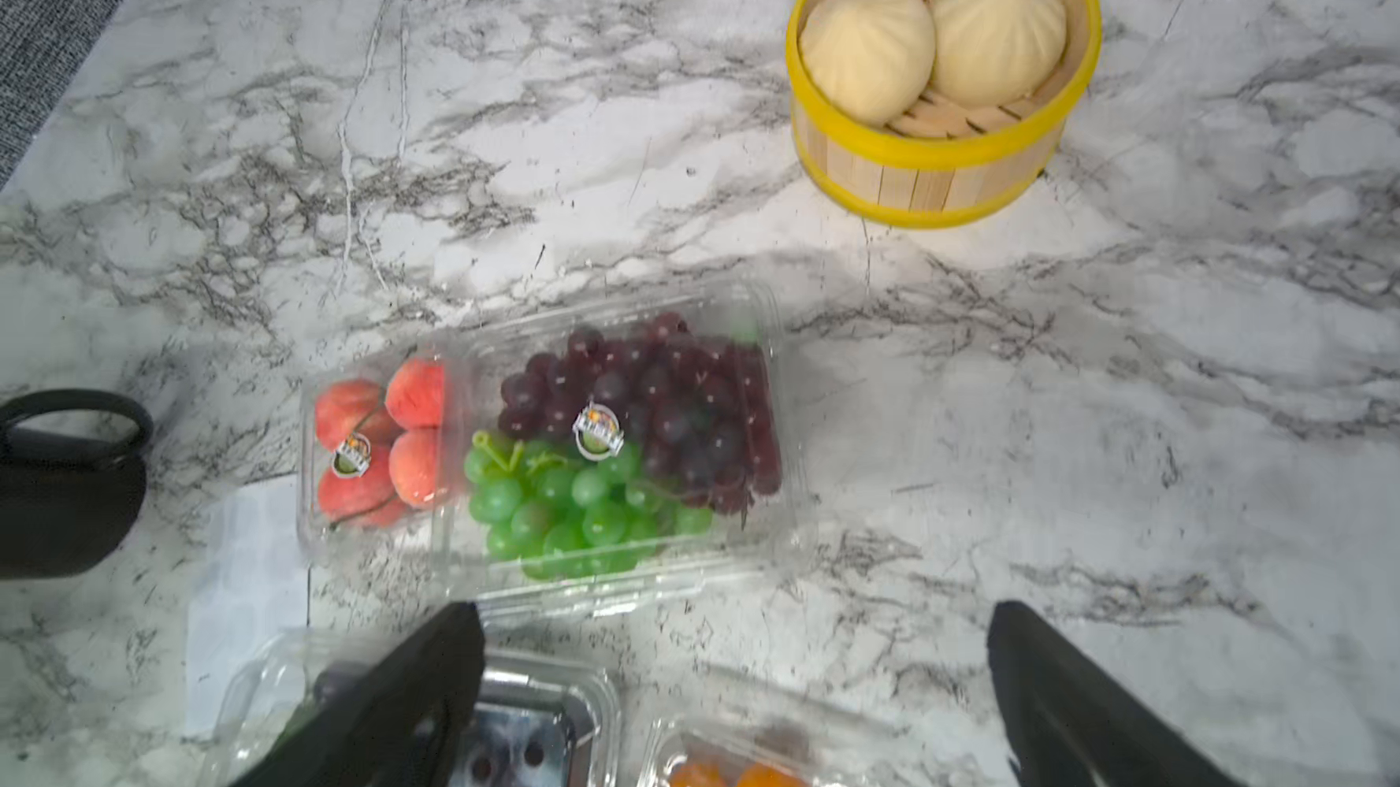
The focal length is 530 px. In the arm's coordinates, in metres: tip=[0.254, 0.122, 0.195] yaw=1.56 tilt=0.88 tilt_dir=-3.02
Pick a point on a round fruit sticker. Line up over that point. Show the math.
Round fruit sticker: at (596, 428)
Going straight down, the gripper lands at: (797, 603)
Offset right in the picture ≈ -0.083 m
Offset up in the picture ≈ 0.067 m
Picture right, in the arm's axes = (cos(yaw), sin(yaw)) = (cos(1.56), sin(1.56)) = (0.011, 1.000)
Picture up, in the arm's axes = (-sin(yaw), cos(yaw)) = (-1.000, 0.011)
Move = offset right × picture right + offset up × picture up = -0.083 × (0.011, 1.000) + 0.067 × (-1.000, 0.011) = (-0.068, -0.082) m
Goal = tip + move = (0.254, 0.122) + (-0.068, -0.082) = (0.186, 0.040) m
Distance to move = √((-0.068)² + (-0.082)²) = 0.107 m
Lined up already (within 0.02 m)? 0.107 ≥ 0.02, so no
